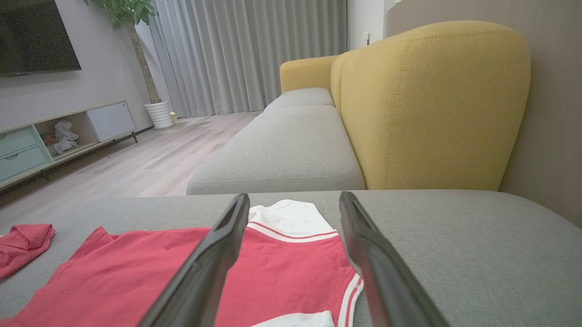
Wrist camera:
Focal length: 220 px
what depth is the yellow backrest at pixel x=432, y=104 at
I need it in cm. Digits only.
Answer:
46.6
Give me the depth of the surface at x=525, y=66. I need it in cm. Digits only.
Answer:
41.9
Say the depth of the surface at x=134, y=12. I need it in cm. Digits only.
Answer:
277.1
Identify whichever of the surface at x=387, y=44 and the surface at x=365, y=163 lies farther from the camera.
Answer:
surface at x=365, y=163
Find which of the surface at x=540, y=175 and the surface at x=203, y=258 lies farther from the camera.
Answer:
surface at x=540, y=175
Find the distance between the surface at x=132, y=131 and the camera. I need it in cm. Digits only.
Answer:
262.7
